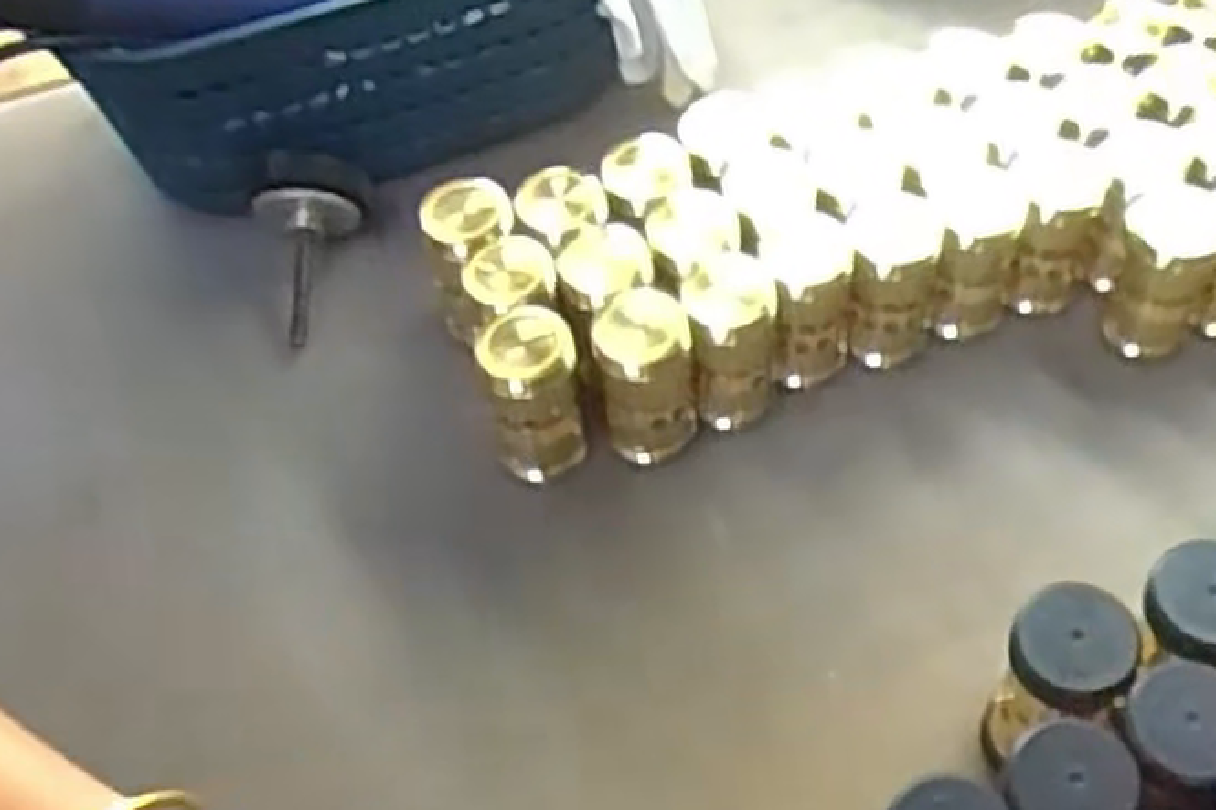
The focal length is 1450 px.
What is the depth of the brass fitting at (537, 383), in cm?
49.6
